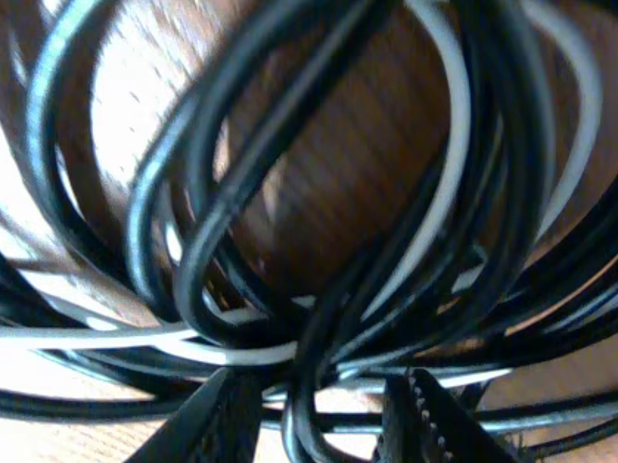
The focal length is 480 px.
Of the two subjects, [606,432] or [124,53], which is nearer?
[124,53]

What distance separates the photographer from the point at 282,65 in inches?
2.95

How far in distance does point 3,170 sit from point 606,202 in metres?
0.110

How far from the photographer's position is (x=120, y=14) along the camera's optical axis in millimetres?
68

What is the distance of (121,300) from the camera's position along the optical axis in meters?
0.101

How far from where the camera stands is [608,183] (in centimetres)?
9.8

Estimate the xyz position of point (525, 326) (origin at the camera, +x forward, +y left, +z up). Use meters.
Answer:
(0.112, -0.051, -0.023)

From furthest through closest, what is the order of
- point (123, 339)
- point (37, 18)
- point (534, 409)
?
point (534, 409) → point (123, 339) → point (37, 18)

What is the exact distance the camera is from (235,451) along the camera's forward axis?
88 mm

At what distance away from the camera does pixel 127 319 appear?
104 millimetres

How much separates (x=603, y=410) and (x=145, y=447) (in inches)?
5.61

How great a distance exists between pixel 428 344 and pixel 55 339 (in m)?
0.070

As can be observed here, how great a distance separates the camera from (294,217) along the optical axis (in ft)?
0.306

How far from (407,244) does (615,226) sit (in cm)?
4.3

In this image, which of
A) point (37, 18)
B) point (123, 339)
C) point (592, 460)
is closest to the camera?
point (37, 18)

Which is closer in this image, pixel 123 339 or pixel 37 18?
pixel 37 18

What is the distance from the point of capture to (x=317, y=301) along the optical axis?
94 mm

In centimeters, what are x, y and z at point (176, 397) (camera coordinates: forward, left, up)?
(10.9, 3.0, -3.7)

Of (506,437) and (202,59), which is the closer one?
(202,59)

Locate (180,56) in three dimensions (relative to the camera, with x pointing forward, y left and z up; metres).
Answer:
(0.072, 0.019, 0.026)

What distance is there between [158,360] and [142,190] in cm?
3.9

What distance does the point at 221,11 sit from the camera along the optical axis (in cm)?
6.9
